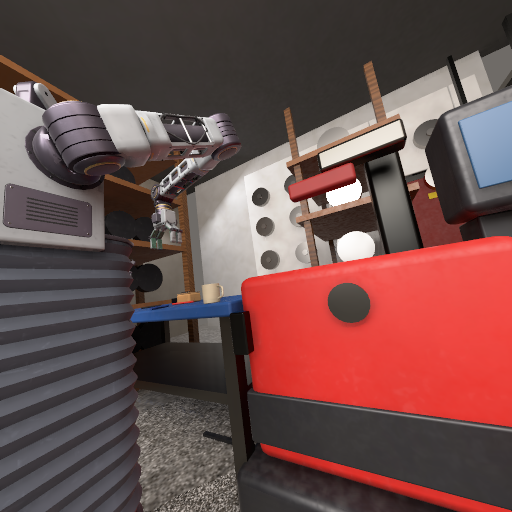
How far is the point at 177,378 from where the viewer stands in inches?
51.44

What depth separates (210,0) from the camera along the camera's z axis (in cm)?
222.2

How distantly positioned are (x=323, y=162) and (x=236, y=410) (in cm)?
130.5

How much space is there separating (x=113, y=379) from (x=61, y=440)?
0.363 ft

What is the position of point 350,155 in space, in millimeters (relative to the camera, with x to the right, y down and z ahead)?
(491, -522, 1070)

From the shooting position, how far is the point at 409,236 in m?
1.112

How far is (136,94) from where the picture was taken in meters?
3.109

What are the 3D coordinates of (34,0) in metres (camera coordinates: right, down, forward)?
(-2.209, -2.548, 2.053)

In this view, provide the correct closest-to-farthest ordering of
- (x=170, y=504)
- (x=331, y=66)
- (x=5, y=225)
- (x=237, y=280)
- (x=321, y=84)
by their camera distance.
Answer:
1. (x=5, y=225)
2. (x=170, y=504)
3. (x=331, y=66)
4. (x=321, y=84)
5. (x=237, y=280)

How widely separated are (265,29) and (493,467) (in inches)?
154.77

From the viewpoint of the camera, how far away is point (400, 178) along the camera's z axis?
1150 mm

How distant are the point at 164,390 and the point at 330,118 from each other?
16.362 feet

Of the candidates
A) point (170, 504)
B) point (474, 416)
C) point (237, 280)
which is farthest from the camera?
point (237, 280)

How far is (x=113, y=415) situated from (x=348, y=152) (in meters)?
1.343

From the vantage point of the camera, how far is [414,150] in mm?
3374

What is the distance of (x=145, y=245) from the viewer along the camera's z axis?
2.519 meters

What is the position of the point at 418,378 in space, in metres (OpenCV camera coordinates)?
(0.502, 0.379, 0.636)

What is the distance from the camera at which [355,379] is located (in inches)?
28.30

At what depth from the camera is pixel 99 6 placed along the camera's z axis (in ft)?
7.067

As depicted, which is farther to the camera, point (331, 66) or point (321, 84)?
point (321, 84)

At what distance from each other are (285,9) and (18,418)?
3794 mm

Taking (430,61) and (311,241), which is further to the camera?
(430,61)

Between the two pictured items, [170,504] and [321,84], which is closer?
[170,504]
